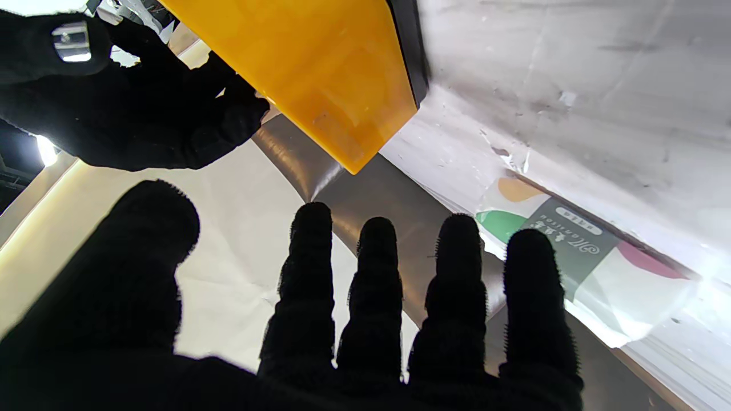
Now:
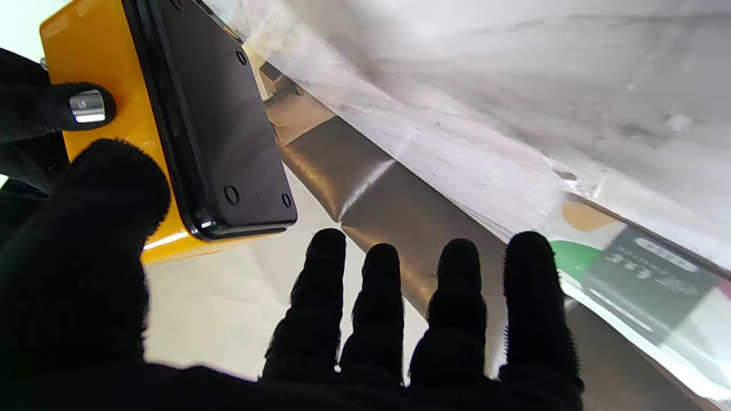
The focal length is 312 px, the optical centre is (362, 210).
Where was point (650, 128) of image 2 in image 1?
[552, 104]
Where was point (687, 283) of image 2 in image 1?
[593, 244]
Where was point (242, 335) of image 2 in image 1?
[214, 315]
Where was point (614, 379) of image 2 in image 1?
hidden
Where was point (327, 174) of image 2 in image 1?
[300, 157]
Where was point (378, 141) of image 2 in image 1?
hidden
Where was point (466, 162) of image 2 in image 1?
[425, 143]
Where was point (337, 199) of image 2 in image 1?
[310, 182]
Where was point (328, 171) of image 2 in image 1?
[301, 154]
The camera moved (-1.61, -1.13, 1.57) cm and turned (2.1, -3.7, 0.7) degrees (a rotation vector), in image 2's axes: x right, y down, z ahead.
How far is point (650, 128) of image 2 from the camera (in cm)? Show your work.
In image 1: (552, 104)
Lens distortion: small
Without the rotation = (552, 104) rotated by (-2.1, 3.7, -0.7) degrees = (577, 110)
Disparity in x = 577 - 650 = -73 px
Pixels from centre = 577 - 362 = 215 px
Depth = (focal length · move right - pixels from centre · move ahead) / disparity = (312 · (-1.61) - 215 · 1.57) / (-73) = (-502.32 - 337.55) / (-73) = -839.87 / (-73) = 11.5 cm
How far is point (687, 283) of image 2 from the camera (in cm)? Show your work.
In image 1: (593, 244)
Lens distortion: too large to triangulate
Depth by eye ≈ 14.5 cm
